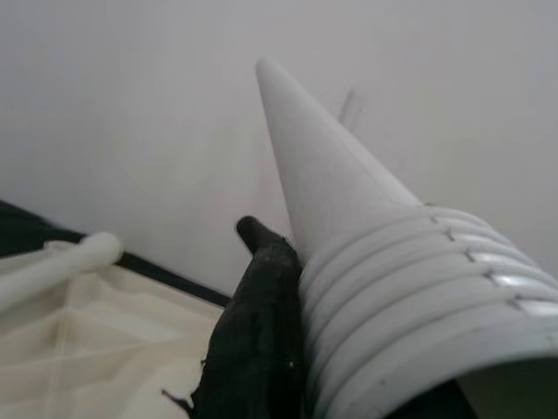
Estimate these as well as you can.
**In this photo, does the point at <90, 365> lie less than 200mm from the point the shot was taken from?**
No

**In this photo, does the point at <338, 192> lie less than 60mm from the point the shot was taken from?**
No

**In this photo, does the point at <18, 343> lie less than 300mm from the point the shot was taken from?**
No

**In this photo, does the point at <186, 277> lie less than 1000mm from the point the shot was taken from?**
Yes

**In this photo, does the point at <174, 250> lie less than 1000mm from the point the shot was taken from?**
Yes

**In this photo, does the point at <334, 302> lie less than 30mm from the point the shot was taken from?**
No

